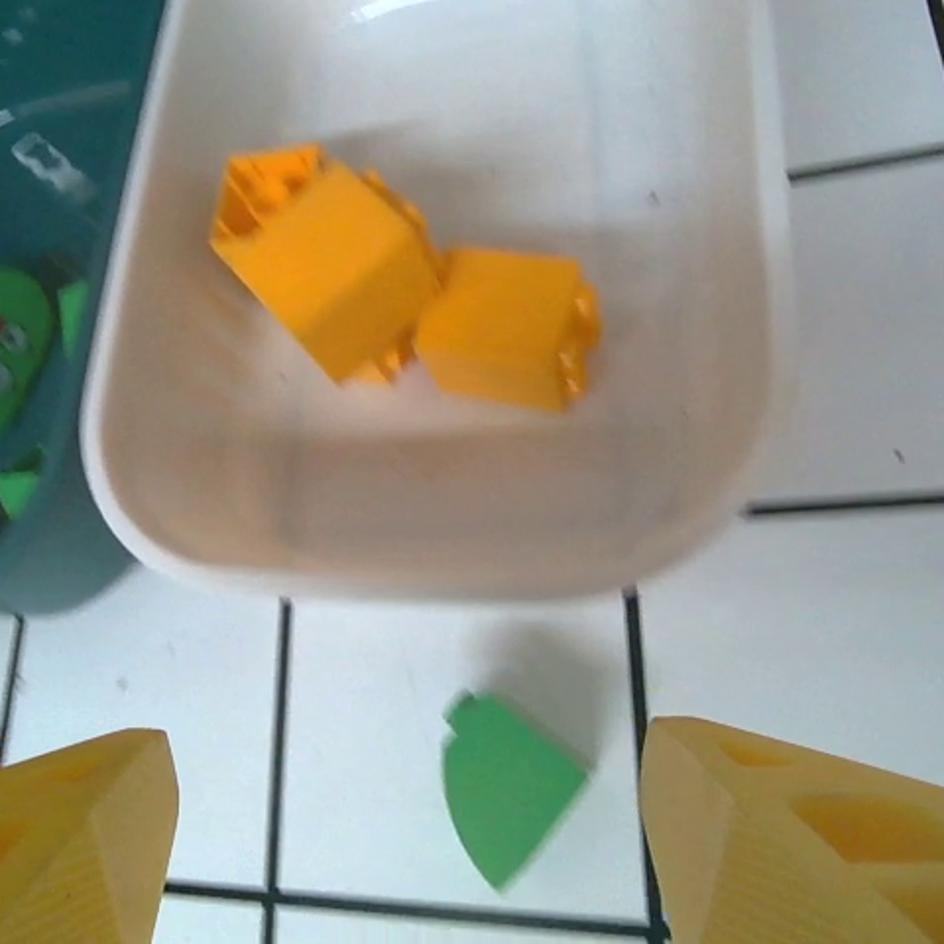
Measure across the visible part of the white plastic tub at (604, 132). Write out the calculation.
Physical span ~ 16.1 cm
Opposite edges: (107, 298), (785, 298)
Apparent span = 785 - 107 = 678 px
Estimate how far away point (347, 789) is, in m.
0.213
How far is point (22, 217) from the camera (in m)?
0.321
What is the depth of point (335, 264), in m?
0.186
